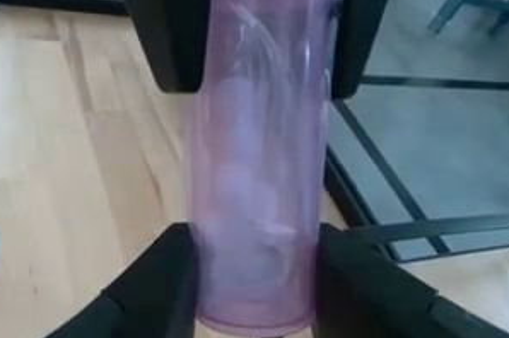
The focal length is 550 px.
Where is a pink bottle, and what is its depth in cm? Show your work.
Pixel: (255, 139)
Edges: (189, 131), (325, 142)
Apparent span = sqrt((325 - 189)**2 + (142 - 131)**2) = 136 px
Real span ~ 2.3 cm
Depth = focal length * real span / apparent span = 550 * 2.3 / 136 = 9.3 cm
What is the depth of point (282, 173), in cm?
8.8
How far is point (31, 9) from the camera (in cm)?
62.3
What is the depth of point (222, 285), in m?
0.09
